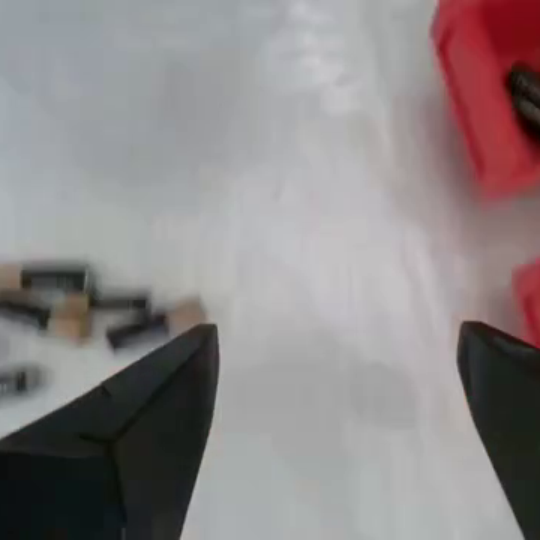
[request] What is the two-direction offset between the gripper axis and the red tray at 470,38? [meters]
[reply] It's 0.07 meters right and 0.08 meters up in the gripper's frame.
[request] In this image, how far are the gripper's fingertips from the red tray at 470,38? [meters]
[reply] The red tray at 470,38 is 0.18 meters away.
